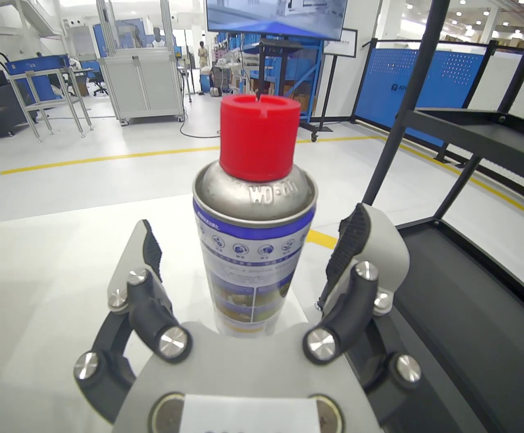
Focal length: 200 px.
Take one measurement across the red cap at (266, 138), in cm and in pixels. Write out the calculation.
Real size ≈ 3.1 cm
Endpoints: (220, 137), (295, 139)
Size in pixels = √((295 - 220)² + (139 - 137)²) = 75 px
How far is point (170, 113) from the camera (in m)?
3.07
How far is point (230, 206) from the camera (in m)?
0.08
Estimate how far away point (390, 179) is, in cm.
163.9
